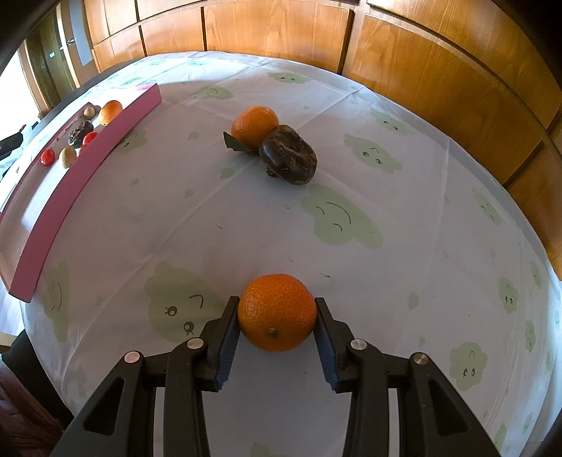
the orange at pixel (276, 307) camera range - 9 cm
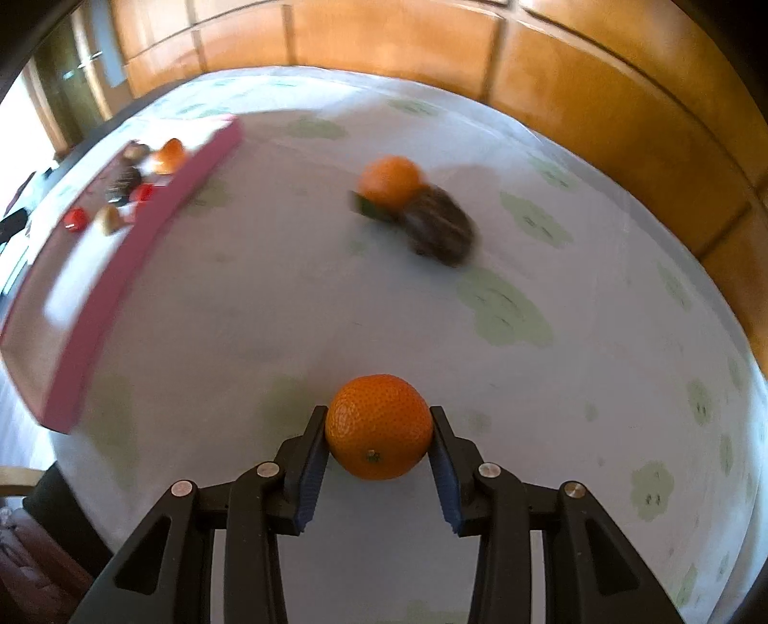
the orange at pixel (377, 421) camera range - 9 cm
